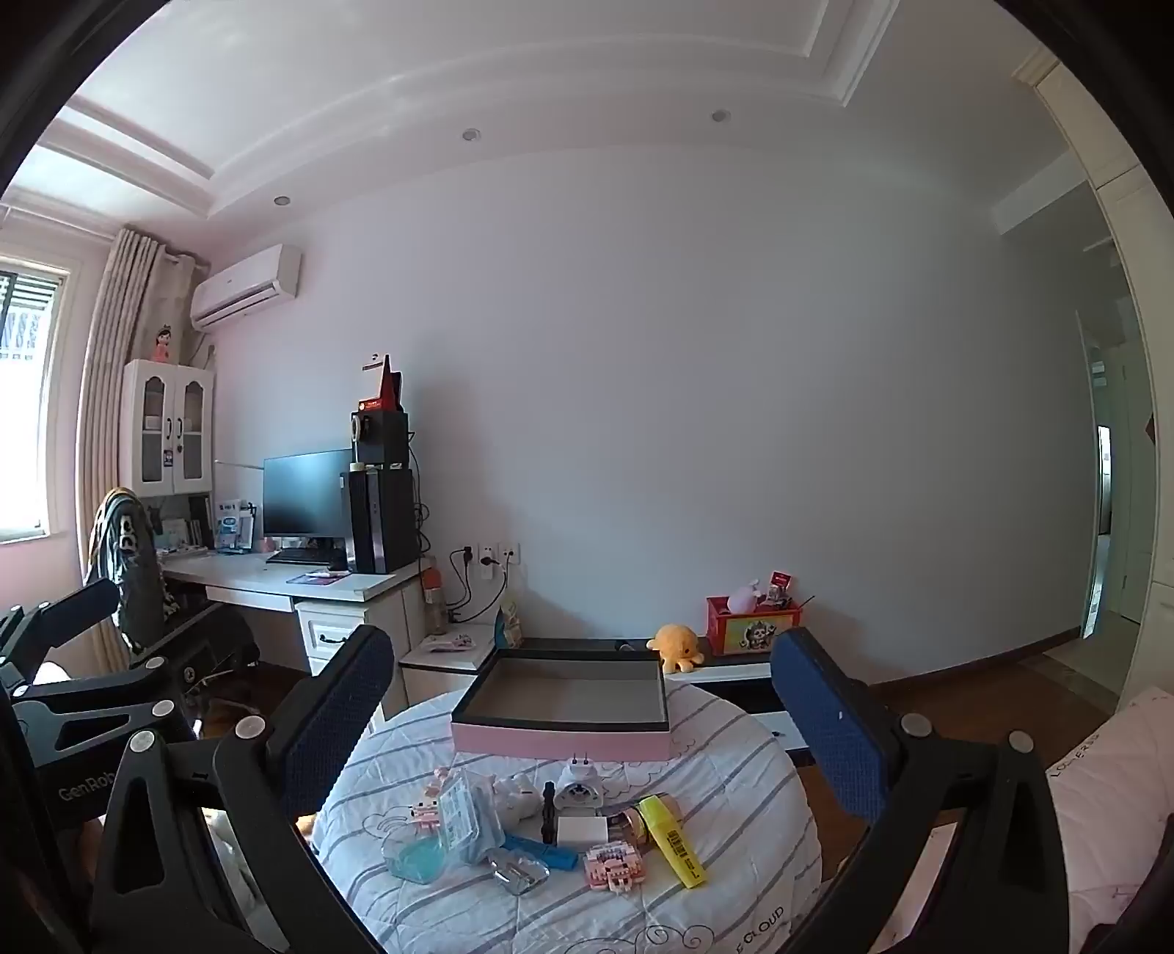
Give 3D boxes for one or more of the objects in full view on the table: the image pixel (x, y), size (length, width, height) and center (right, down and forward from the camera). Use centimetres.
- clear plastic packet: [518, 872]; [5.9, 3.1, 1.8]; [-6.3, 35.3, 28.5] cm
- yellow highlighter: [666, 831]; [8.5, 2.0, 5.6]; [7.8, 32.9, 30.1] cm

